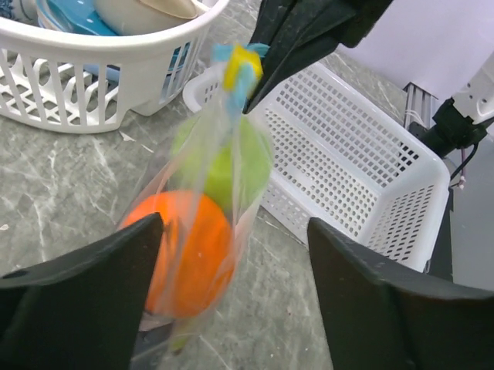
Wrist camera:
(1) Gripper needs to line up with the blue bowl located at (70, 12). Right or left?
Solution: left
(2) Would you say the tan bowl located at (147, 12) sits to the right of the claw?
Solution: No
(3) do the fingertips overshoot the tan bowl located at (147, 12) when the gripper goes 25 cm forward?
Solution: No
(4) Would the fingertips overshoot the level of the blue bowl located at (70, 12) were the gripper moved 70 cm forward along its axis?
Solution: Yes
